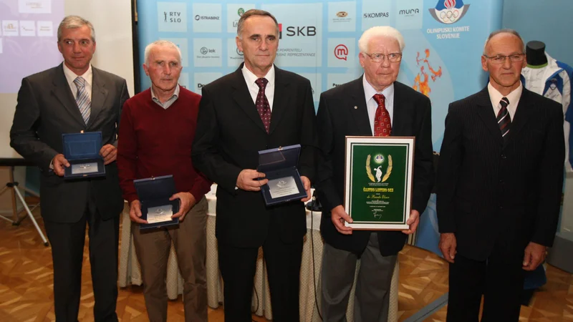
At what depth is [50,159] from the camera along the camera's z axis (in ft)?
8.43

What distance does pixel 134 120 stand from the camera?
253 cm

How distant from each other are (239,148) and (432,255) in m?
3.32

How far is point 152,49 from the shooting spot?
248 centimetres

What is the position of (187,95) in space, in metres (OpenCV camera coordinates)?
(-0.56, -0.37, 2.61)

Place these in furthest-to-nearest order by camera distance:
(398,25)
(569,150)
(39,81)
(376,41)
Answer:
(398,25)
(569,150)
(39,81)
(376,41)

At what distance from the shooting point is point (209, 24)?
529cm

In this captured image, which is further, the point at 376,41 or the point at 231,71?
the point at 231,71

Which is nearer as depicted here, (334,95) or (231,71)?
(334,95)

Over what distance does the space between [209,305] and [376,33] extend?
7.76 feet

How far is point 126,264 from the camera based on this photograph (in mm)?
3756

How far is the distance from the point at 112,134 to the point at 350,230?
61.4 inches

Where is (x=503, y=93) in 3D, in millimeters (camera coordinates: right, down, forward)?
(1050, -328, 2236)

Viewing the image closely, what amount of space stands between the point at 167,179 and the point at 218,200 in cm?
30

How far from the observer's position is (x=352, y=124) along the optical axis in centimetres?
227

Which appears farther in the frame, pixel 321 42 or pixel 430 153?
pixel 321 42

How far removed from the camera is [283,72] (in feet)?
7.46

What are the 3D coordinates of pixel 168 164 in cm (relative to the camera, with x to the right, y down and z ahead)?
(-65, 2, 253)

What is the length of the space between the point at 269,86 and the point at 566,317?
2.93m

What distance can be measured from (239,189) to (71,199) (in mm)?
1126

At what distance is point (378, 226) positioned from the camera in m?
2.20

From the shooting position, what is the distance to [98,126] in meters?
2.71

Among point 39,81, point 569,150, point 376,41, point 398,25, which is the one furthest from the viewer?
point 398,25
